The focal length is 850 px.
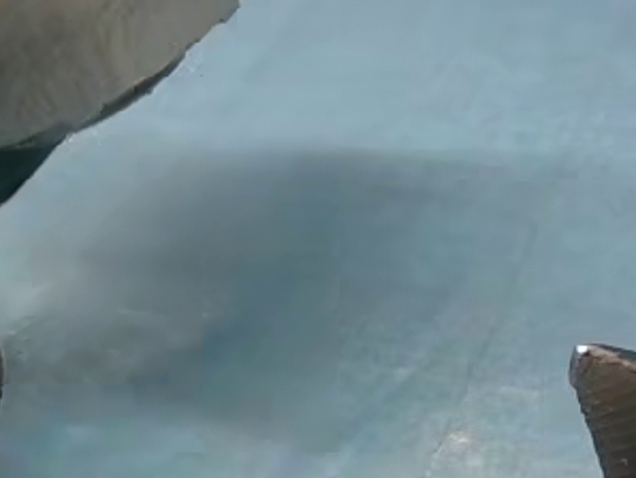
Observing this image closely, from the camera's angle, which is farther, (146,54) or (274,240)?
(274,240)

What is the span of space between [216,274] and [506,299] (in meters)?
0.077

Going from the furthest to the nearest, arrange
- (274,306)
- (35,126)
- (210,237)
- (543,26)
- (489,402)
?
(543,26) → (210,237) → (274,306) → (489,402) → (35,126)

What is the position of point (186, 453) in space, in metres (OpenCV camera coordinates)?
(-0.029, 0.047, 0.183)

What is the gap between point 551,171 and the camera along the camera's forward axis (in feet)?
0.726

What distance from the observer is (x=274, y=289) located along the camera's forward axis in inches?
8.50

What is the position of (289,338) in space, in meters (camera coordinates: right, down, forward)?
(-0.007, 0.024, 0.201)

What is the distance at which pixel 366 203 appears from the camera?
23.3 cm

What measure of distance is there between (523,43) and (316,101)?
0.065 m

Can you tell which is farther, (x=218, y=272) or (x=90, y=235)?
(x=90, y=235)

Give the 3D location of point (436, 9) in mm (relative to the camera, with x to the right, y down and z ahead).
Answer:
(40, -79, 307)

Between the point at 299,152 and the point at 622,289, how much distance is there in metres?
0.109

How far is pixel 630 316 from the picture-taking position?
17.9cm

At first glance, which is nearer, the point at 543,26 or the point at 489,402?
the point at 489,402

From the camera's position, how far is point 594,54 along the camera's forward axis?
0.837ft

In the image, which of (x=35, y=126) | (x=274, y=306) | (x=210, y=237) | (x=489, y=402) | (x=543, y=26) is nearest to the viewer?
(x=35, y=126)

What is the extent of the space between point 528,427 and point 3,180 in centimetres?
11.4

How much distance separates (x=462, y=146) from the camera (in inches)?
9.50

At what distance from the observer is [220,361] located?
201mm

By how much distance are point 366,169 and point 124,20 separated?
0.403 feet

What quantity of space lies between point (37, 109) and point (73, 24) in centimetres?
1.5

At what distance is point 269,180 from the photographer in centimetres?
25.4

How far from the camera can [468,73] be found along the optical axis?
0.882 ft
